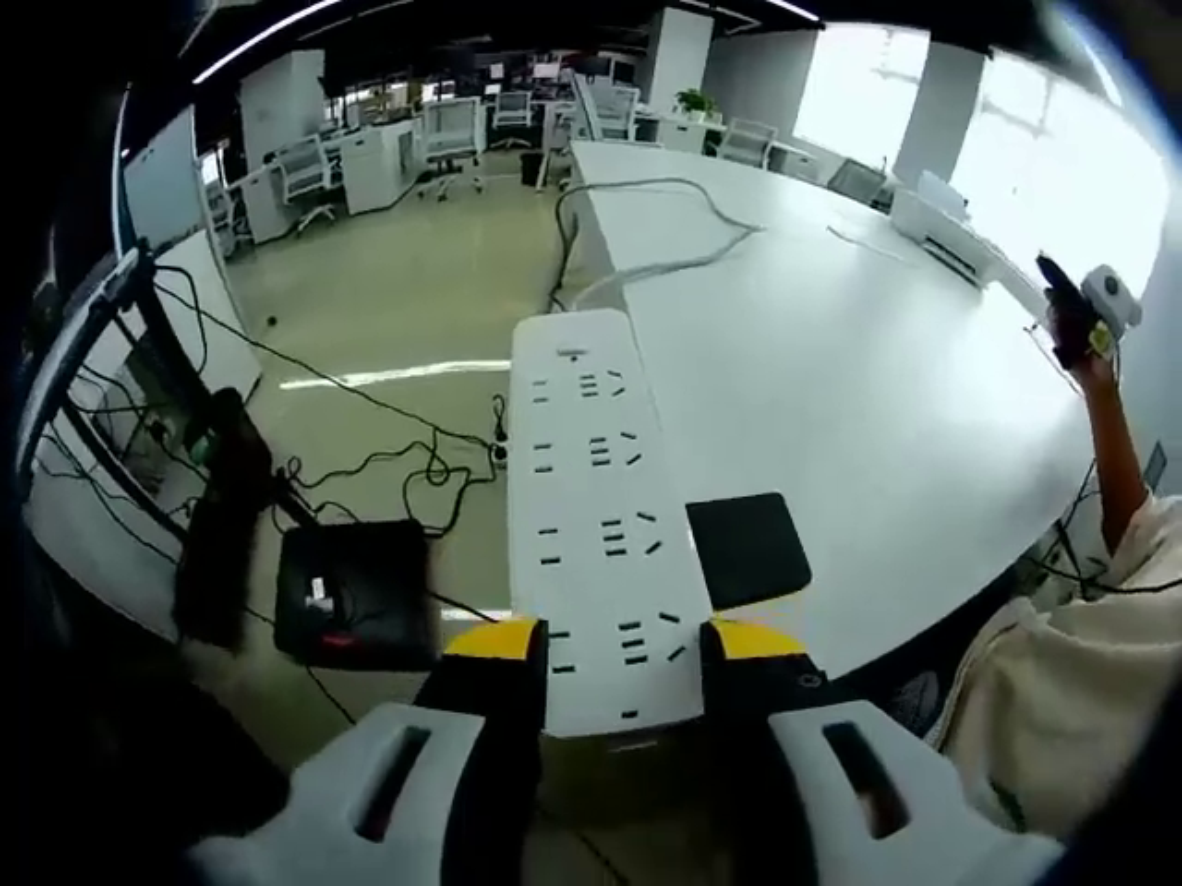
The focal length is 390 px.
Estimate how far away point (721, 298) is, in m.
0.302
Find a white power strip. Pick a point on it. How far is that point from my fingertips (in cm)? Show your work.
Where the fingertips would meet: at (610, 591), depth ≈ 12.4 cm
White power strip: at (604, 567), depth ≈ 14.0 cm
Forward = object depth - fingertip depth = 14.0 - 12.4 = 1.6 cm
Right of the fingertips ≈ -0.2 cm
Down from the fingertips ≈ -0.3 cm
Straight-line distance = √(forward² + right² + down²) = √(1.6² + (-0.2)² + (-0.3)²) = 1.6 cm
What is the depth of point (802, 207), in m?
0.658
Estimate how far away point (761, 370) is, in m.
0.247
